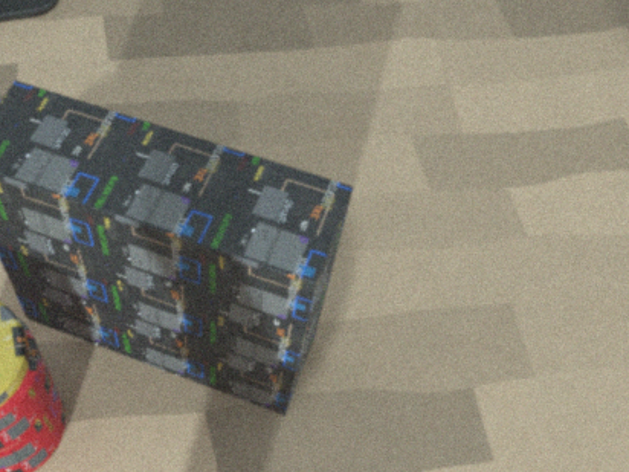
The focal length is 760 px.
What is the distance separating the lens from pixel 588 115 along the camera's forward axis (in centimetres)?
70.9

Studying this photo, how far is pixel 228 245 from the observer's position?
14.79 inches

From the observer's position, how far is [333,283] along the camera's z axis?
1.911ft

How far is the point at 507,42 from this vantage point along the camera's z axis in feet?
2.466

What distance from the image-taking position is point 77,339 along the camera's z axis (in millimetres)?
531

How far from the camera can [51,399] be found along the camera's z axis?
446 mm

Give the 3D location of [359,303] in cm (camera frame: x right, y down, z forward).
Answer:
(3.3, 5.1, 57.5)

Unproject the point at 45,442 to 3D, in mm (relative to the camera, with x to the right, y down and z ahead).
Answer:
(-169, 129, 455)

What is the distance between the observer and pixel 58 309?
0.500 metres

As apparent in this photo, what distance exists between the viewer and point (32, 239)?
0.429 metres

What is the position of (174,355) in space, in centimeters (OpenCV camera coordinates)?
(-9.3, 7.9, 49.6)

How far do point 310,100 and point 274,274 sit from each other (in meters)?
0.341

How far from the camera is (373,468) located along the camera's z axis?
0.506m
